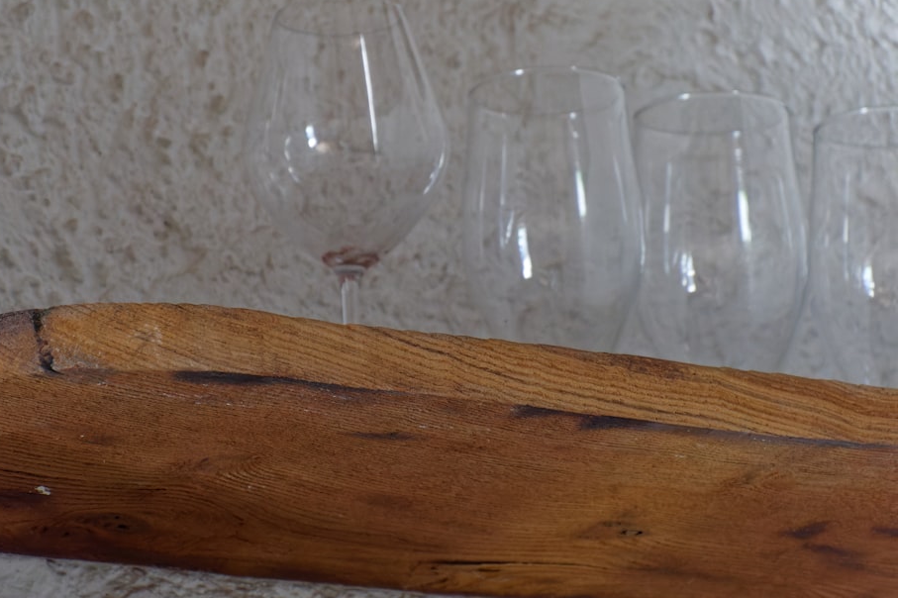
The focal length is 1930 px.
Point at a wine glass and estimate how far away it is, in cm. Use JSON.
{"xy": [344, 133], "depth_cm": 85.5}
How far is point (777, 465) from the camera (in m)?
0.790
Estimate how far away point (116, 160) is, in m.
1.026
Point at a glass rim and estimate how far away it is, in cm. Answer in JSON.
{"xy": [701, 97], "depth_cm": 92.3}
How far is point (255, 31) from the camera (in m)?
1.058
